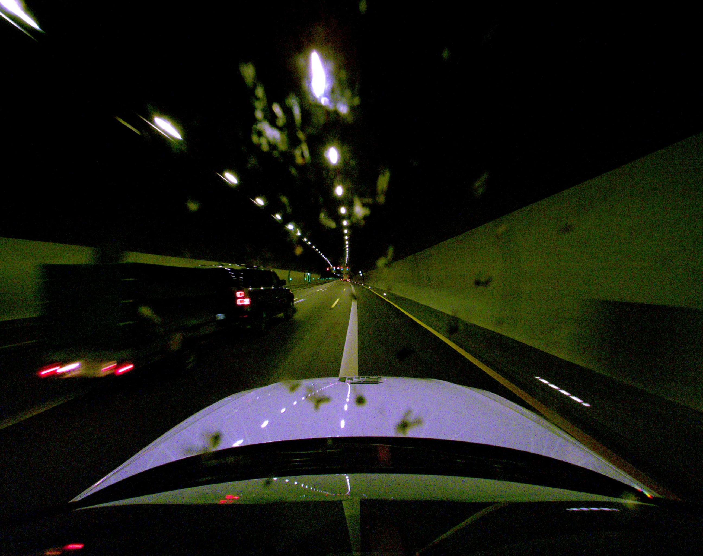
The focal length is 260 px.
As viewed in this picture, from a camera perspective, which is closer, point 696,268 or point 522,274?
point 696,268

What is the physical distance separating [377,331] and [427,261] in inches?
317

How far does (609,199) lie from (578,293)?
1.62 metres

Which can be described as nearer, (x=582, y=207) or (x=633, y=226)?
(x=633, y=226)

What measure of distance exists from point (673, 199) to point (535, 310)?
3.07 m

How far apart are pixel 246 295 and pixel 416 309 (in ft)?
24.3

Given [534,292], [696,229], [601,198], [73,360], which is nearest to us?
[73,360]

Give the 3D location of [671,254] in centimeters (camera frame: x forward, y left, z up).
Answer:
(327, -391, 27)

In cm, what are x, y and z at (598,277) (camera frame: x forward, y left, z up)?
(428, -394, -2)

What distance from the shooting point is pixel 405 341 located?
6.21m

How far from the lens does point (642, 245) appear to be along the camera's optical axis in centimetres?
360

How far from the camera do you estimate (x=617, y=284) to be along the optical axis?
3.98 metres

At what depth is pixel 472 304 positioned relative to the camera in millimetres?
8734

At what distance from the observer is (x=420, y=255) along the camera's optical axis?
50.5 ft

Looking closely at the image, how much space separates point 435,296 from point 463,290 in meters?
3.19

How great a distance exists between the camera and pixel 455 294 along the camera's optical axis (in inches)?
407

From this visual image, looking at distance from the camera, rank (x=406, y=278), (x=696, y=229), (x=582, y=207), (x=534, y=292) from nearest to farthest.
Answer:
(x=696, y=229) → (x=582, y=207) → (x=534, y=292) → (x=406, y=278)

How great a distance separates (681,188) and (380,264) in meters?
32.1

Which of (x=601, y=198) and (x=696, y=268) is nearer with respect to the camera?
(x=696, y=268)

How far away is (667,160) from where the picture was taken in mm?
3111

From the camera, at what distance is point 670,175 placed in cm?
314

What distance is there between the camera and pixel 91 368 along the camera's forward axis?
114 inches

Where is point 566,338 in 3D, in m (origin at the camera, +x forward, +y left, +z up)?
(4.77, -3.82, -1.12)
